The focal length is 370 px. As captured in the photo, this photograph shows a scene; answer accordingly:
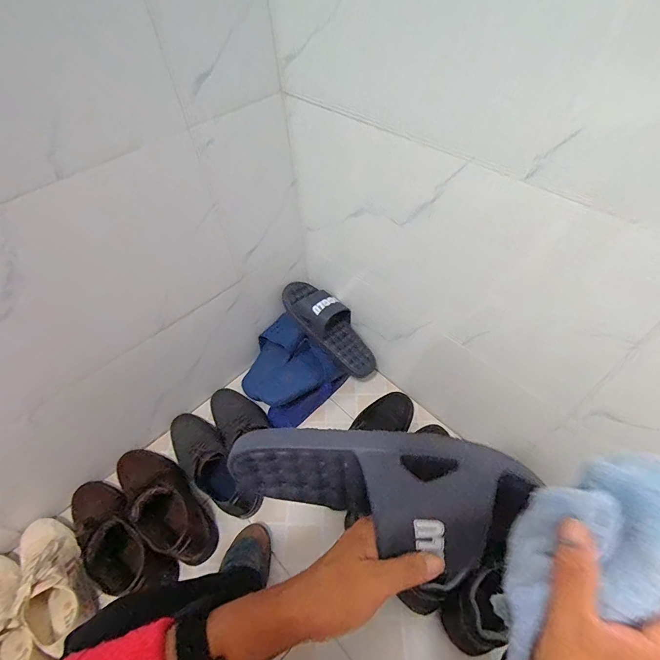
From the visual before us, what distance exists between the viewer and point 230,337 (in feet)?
2.80

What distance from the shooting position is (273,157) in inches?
26.42

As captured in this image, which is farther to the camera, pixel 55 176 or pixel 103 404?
pixel 103 404

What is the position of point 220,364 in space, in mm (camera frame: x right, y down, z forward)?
(-257, 81, 880)

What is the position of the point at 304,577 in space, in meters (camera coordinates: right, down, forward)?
(-0.018, 0.178, 0.268)

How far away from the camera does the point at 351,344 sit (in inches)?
34.19

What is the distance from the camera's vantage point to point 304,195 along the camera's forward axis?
758 mm

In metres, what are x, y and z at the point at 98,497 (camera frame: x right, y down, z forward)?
(-0.507, 0.368, 0.819)

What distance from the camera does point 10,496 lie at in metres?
0.71

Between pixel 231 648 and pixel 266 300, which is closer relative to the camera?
pixel 231 648

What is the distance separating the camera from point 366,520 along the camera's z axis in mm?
280

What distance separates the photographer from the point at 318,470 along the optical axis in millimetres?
337

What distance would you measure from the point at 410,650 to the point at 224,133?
89.7 cm

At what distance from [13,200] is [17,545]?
0.75 meters

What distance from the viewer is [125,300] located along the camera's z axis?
2.117ft

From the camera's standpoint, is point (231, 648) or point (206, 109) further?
point (206, 109)

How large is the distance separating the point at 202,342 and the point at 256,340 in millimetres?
143

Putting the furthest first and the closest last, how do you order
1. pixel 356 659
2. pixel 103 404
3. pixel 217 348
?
pixel 217 348 → pixel 103 404 → pixel 356 659

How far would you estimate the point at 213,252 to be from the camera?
0.71 meters

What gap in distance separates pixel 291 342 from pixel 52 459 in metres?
0.52

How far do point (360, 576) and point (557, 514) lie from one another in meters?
0.13

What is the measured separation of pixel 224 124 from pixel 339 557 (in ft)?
1.98

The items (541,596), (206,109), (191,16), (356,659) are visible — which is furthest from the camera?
(356,659)
